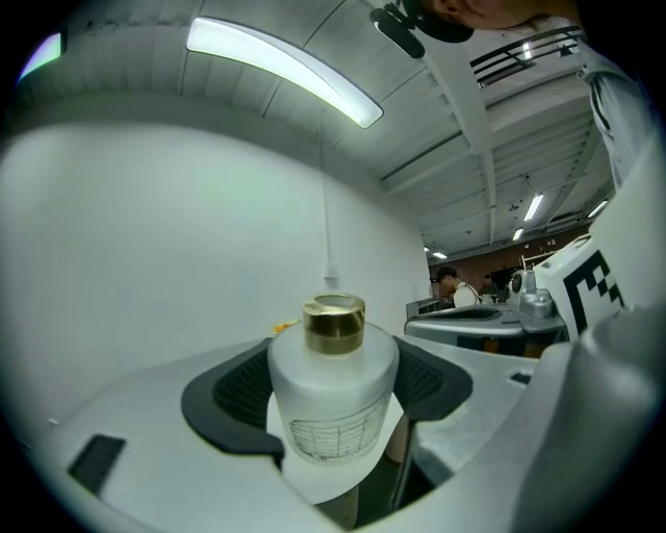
Camera-to-gold cap located at column 335, row 321 range?
1. 13 centimeters 2. 3 centimeters 3. 29 centimeters 4. 6 centimeters
-> 4
Camera-to-spot at pixel column 338, row 316 range?
1. 25 centimeters 2. 12 centimeters 3. 6 centimeters 4. 3 centimeters
-> 3
Camera-to-spot at pixel column 474, row 230 range?
1. 248 centimeters 2. 390 centimeters
-> 2
Camera-to-spot at pixel column 451, row 334 range?
1. 10 centimeters 2. 6 centimeters
-> 1
Camera-to-spot at pixel column 317, row 249 range?
1. 101 centimeters 2. 280 centimeters 3. 169 centimeters
-> 1
Camera-to-spot at pixel column 264, row 279 range?
1. 76 centimeters 2. 52 centimeters 3. 35 centimeters 4. 111 centimeters
-> 1
